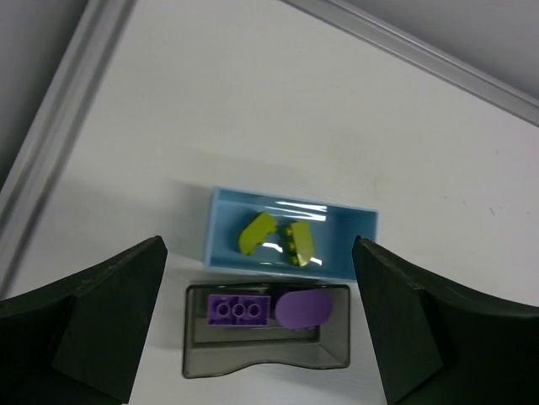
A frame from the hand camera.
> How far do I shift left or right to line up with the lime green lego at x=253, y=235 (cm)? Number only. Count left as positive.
1.2
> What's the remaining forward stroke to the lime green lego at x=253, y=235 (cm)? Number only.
11.0
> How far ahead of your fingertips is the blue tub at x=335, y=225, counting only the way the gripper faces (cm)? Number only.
15.1
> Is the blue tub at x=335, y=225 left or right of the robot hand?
right
